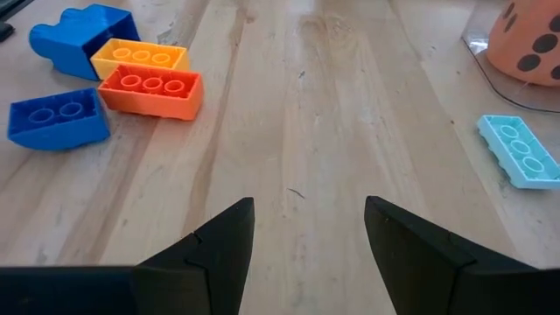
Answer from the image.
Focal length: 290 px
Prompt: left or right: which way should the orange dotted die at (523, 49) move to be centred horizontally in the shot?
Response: Left.

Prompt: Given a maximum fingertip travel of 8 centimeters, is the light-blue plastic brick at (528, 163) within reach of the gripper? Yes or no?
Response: No.

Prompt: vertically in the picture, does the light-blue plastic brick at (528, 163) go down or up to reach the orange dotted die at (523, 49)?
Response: Up.

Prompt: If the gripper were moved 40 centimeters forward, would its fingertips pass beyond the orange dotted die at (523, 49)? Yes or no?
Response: Yes.

